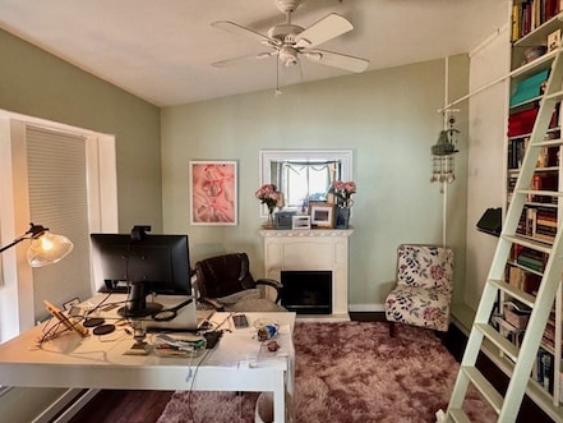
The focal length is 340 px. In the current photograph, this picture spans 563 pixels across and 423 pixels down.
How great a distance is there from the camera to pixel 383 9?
7.55 feet

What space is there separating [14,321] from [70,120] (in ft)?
4.50

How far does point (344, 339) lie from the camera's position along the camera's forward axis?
3.37 m

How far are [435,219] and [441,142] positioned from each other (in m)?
0.96

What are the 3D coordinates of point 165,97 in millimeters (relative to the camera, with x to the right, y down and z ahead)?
(-1259, -1262, 3771)

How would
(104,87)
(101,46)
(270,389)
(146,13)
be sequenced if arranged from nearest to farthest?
(270,389) → (146,13) → (101,46) → (104,87)

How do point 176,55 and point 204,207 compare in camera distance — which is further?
point 204,207

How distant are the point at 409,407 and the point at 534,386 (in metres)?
0.96

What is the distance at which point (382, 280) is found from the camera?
4.01 metres

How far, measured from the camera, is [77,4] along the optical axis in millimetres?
1776

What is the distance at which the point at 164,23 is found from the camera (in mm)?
2099

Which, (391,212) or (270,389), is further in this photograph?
(391,212)

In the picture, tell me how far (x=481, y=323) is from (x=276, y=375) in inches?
49.3

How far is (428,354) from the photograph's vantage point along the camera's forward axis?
2992 millimetres

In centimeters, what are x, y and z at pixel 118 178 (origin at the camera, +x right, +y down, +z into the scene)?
(-148, -32, 322)

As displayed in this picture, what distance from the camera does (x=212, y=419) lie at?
2.34m

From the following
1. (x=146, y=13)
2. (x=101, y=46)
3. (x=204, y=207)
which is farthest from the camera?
(x=204, y=207)

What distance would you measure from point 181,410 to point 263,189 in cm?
218

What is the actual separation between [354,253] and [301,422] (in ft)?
6.90

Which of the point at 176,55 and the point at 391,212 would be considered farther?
the point at 391,212

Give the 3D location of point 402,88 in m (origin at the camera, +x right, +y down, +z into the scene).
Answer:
(1.43, -1.44, 3.78)

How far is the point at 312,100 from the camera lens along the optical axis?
3929 mm

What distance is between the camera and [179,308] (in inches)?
76.8
